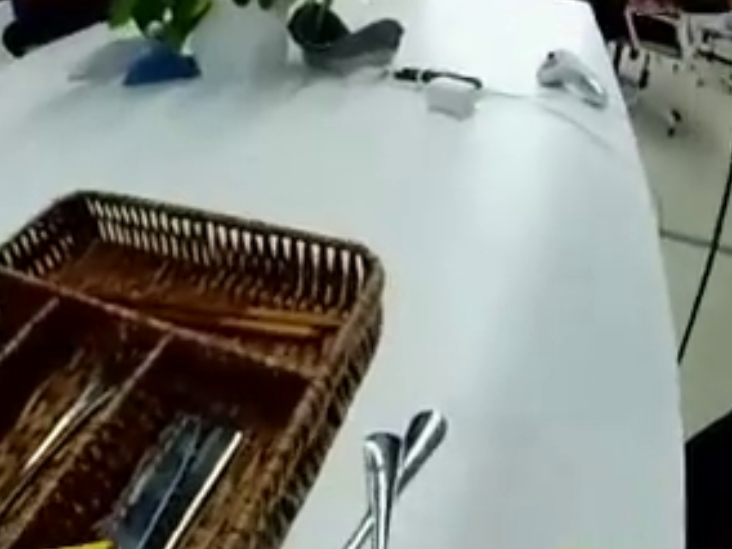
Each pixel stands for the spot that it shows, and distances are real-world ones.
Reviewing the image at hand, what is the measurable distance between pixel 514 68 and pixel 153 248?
0.65m

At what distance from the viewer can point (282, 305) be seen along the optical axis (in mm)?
341

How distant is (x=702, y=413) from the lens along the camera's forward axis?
1133mm

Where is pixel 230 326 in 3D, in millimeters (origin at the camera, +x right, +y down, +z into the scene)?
(-81, 31, 317)

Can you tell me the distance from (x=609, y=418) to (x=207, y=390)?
0.733ft

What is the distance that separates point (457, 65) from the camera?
0.78 m

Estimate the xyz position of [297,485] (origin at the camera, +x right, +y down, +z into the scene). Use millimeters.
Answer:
(-30, 94, 228)

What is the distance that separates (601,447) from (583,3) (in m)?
1.59

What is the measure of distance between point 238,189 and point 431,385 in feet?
0.85

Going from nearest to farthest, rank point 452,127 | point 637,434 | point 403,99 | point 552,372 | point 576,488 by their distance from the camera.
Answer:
point 576,488 → point 637,434 → point 552,372 → point 452,127 → point 403,99

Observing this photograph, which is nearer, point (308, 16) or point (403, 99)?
point (403, 99)

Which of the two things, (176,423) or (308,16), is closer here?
(176,423)

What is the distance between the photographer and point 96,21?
1176 millimetres

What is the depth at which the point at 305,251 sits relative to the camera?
32.6 centimetres

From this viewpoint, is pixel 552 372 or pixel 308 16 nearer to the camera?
pixel 552 372

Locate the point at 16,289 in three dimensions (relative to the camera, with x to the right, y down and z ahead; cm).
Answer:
(-22.1, 0.8, 29.4)

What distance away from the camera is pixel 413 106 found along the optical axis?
62.6 centimetres

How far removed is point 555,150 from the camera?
1.809ft

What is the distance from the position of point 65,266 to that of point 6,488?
0.19 metres

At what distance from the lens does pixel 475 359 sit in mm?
317

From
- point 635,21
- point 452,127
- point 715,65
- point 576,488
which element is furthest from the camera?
point 715,65

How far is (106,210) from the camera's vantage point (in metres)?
0.37

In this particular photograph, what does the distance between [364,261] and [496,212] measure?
0.18 m
